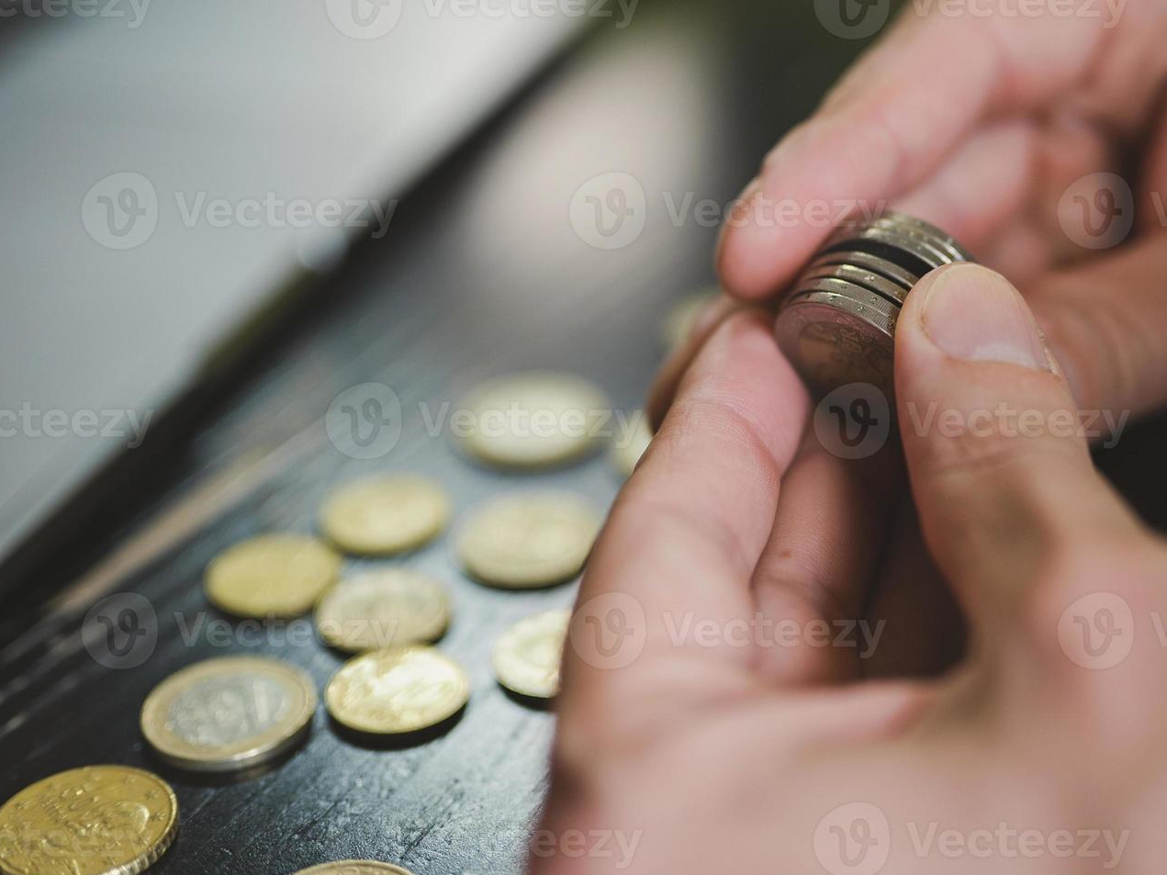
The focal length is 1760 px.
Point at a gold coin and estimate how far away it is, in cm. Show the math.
Location: (228, 713)
Endpoints: (142, 728), (314, 697)
Size in pixels = sqrt((314 - 142)**2 + (728 - 697)**2) = 175 px
True size ~ 2.3 cm
Distance = focal length * true size / size in pixels = 1760 * 2.3 / 175 = 23.1 cm
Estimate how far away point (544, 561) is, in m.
0.263
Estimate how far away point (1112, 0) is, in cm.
29.2
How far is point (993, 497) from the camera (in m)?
0.189
